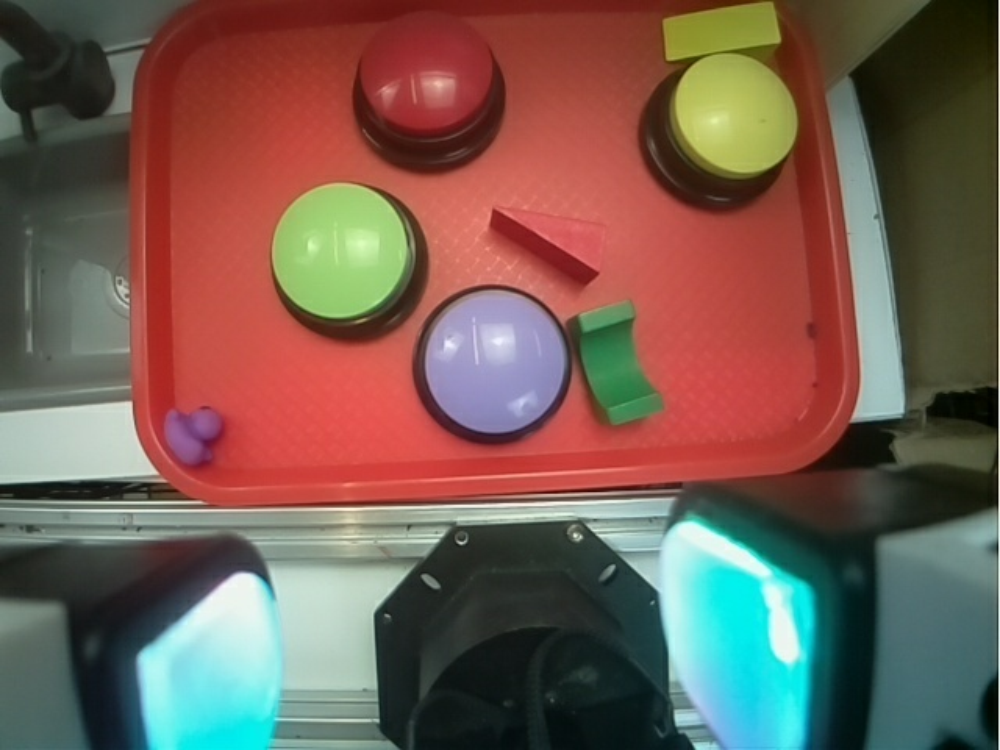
From the image, the width of the blue-purple button at (496, 360) is estimated at 8 cm.
The distance from the green arch block at (613, 364) to the blue-purple button at (496, 360) is 7 cm.
The distance between the camera and the red button at (430, 82) comes out to 27 cm.
